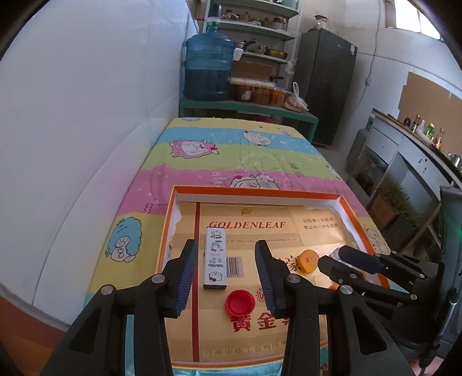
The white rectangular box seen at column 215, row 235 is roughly 2.5 cm across.
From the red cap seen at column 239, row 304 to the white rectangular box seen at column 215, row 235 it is 9.0 cm.
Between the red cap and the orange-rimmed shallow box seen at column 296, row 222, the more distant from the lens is the orange-rimmed shallow box.
